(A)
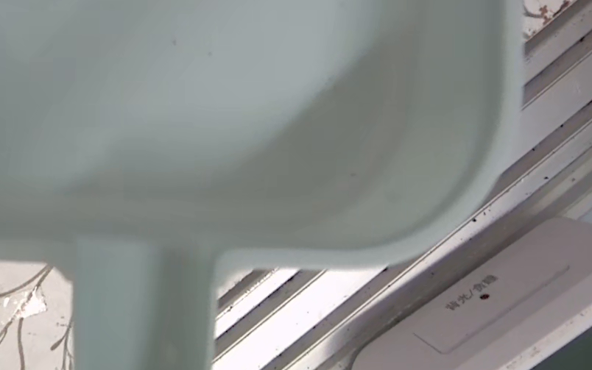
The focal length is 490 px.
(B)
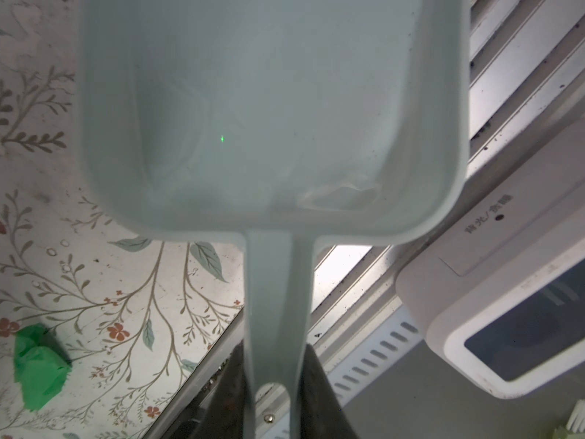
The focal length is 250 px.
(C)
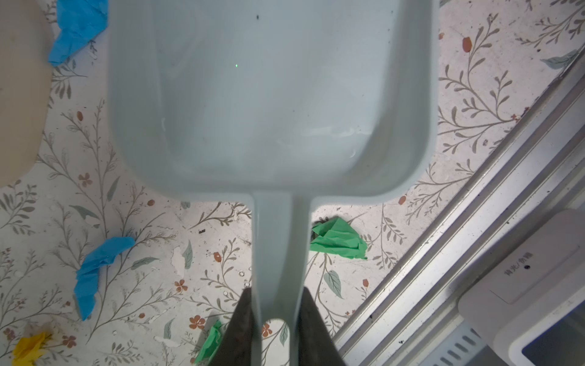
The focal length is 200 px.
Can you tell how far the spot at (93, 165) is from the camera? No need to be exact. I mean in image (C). 20 cm
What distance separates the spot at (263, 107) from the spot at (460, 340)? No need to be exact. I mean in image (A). 18 cm
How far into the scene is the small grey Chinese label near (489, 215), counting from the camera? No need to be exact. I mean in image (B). 14 cm
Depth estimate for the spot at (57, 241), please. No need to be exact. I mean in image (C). 22 cm
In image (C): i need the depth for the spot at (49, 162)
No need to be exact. 21 cm
